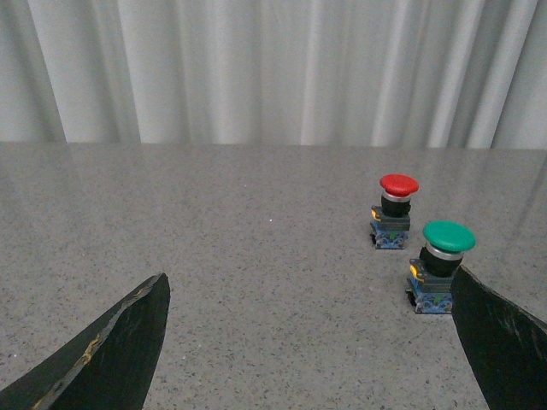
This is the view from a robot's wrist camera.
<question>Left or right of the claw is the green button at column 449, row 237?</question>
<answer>right</answer>
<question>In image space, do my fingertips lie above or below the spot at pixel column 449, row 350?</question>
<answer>above</answer>
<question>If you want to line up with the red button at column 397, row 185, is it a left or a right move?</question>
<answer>right</answer>
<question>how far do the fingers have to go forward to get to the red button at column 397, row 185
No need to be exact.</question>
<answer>9 in</answer>
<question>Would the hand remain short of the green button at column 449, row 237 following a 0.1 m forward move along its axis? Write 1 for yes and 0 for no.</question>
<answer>1</answer>
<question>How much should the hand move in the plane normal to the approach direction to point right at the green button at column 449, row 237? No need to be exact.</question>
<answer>right by 5 in / down by 3 in</answer>
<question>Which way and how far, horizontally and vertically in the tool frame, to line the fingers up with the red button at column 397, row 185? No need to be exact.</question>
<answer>right by 5 in / down by 3 in</answer>
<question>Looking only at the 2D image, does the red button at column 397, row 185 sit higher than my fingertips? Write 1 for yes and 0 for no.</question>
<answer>1</answer>
